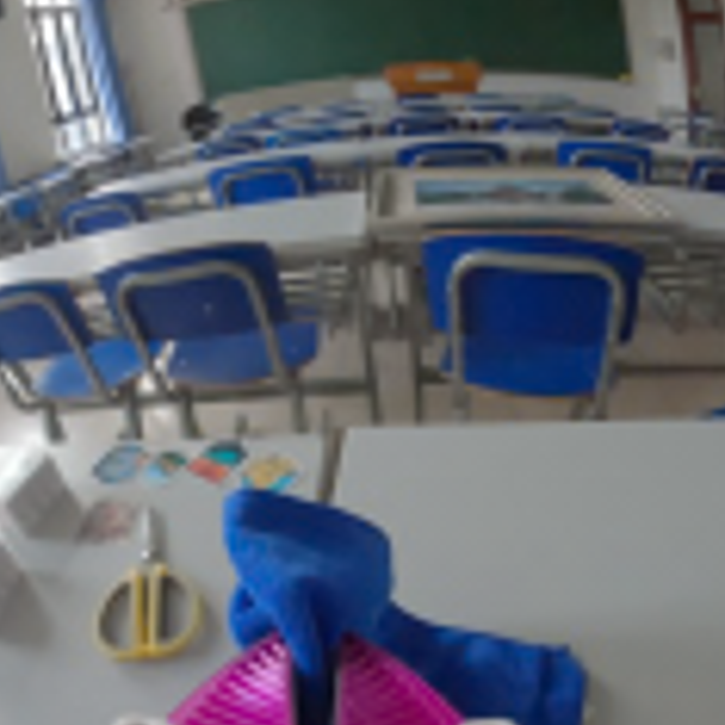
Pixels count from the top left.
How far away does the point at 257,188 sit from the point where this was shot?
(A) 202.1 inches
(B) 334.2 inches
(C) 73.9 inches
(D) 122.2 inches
C
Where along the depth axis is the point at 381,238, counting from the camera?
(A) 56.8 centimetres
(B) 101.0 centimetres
B
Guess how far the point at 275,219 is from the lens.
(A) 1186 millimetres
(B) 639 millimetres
A
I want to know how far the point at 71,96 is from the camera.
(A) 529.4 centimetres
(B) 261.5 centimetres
A
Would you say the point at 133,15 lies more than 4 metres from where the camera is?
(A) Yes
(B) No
A
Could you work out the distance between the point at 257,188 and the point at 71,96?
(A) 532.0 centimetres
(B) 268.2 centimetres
A
